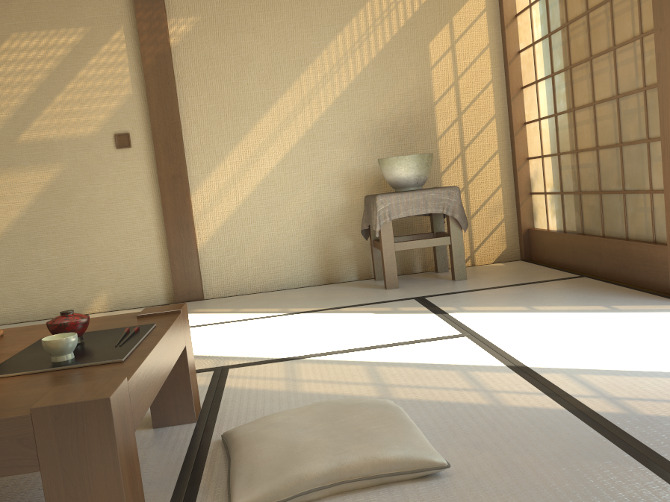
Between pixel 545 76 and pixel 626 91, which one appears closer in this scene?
pixel 626 91

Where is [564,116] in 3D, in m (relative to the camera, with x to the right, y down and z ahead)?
(1.42, -0.83, 4.08)

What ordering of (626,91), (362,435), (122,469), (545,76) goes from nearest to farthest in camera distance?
(122,469)
(362,435)
(626,91)
(545,76)

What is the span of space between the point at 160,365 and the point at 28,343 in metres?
0.44

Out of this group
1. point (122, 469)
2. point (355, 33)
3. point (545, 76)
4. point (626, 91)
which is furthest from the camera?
point (355, 33)

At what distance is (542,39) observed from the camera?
426cm

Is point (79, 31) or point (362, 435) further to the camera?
point (79, 31)

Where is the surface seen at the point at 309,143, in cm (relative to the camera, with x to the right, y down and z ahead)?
(-18, -75, 465)

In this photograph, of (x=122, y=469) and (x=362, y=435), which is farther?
(x=362, y=435)

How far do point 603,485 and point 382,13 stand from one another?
393 cm

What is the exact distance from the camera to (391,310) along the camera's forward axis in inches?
135

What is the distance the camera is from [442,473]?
147 centimetres

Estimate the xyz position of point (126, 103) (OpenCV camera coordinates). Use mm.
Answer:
(-1413, -1003, 4519)

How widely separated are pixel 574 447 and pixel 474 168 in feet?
11.3

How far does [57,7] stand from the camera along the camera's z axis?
443 cm

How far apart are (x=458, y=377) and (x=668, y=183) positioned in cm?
151

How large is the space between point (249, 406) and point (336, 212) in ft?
8.95

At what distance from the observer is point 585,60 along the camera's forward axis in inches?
146

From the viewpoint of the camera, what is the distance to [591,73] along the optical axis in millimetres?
3671

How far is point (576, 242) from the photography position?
402 centimetres

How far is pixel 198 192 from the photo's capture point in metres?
4.61

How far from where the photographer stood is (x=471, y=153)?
476cm

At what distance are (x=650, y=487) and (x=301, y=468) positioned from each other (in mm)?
707
